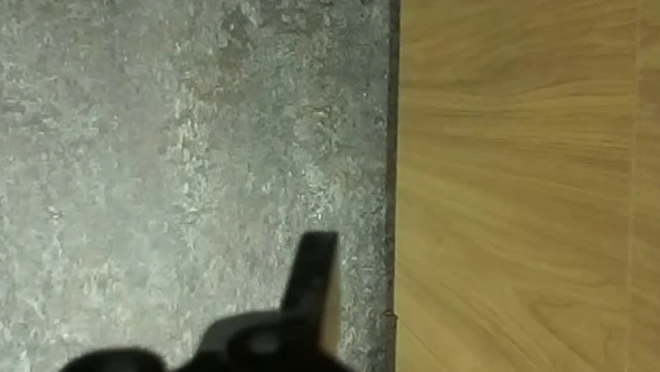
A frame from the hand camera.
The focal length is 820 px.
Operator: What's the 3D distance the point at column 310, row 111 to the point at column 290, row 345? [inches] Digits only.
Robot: 31.9
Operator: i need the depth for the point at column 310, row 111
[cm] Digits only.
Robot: 92.0
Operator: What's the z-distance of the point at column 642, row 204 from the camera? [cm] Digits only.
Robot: 40.0
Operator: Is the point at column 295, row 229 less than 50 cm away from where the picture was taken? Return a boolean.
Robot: false
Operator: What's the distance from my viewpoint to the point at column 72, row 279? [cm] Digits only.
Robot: 88.6
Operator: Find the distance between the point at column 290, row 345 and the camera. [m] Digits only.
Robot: 0.117
